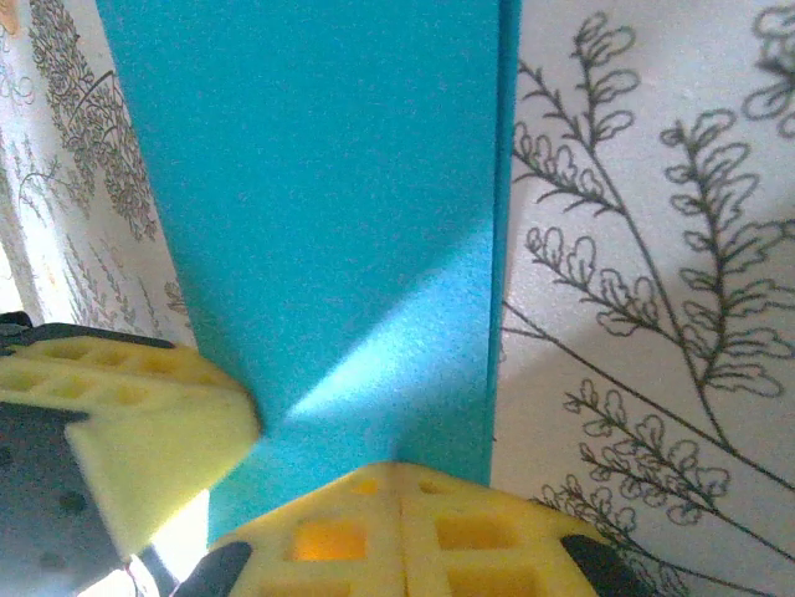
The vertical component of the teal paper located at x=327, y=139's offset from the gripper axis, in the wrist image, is 6.3 cm up.
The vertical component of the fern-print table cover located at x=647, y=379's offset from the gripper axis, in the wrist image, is 4.2 cm up.
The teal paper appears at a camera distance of 7.2 cm.
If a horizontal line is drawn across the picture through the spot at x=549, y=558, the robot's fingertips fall above it.
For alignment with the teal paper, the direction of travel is left.
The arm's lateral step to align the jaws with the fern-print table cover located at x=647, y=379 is 2.5 cm right.
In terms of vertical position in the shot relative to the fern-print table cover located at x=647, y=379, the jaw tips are further down.
